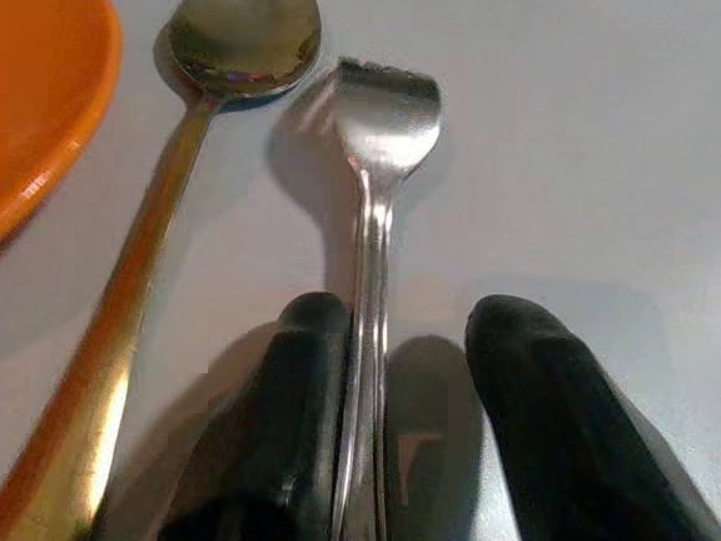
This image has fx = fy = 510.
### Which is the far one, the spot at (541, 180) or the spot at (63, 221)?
The spot at (541, 180)

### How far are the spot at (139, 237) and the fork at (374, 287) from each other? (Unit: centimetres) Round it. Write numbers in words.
Five centimetres

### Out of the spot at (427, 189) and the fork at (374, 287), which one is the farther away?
The spot at (427, 189)

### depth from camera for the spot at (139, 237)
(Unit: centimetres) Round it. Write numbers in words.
Eleven centimetres

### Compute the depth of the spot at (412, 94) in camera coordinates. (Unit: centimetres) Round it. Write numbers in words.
Thirteen centimetres

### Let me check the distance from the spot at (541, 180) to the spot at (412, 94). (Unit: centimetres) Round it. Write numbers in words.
Five centimetres

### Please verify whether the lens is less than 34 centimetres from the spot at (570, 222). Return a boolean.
True

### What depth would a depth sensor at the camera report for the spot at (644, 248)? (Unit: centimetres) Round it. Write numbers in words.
Fourteen centimetres

